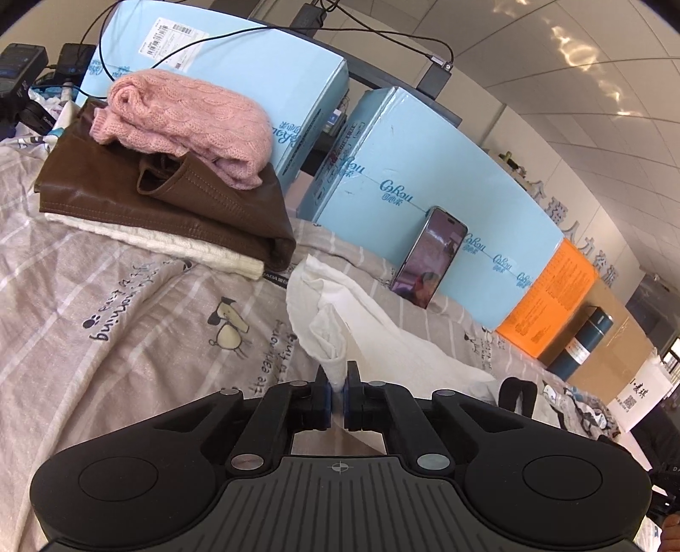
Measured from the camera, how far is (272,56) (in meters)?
0.341

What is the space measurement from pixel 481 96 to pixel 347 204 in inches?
163.69

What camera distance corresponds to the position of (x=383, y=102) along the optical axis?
0.369 metres

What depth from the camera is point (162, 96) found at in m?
0.237

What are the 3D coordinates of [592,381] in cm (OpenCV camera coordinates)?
(73.2, 26.4, 68.7)

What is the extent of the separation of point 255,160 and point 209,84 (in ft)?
0.475

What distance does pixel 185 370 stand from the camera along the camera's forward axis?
0.554 feet

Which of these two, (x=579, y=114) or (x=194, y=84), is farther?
(x=579, y=114)

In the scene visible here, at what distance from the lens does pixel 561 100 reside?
2.196m

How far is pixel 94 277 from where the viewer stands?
0.564 feet

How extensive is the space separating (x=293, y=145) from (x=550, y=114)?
3.808 m

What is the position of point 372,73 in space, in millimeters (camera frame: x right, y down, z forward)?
(48, -340, 410)

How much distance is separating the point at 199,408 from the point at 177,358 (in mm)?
107

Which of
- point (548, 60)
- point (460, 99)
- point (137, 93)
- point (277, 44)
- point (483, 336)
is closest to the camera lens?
point (137, 93)

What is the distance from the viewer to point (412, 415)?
0.082 meters

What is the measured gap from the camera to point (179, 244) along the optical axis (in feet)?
0.795

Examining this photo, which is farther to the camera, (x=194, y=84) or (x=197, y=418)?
(x=194, y=84)

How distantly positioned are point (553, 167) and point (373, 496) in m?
4.959

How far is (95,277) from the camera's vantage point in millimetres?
173

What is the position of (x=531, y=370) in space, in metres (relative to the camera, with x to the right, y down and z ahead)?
(0.346, 0.143, 0.493)

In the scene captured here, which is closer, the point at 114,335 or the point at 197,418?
the point at 197,418

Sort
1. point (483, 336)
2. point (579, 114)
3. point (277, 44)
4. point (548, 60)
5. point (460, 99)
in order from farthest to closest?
point (460, 99)
point (579, 114)
point (548, 60)
point (483, 336)
point (277, 44)

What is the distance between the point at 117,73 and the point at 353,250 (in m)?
0.507
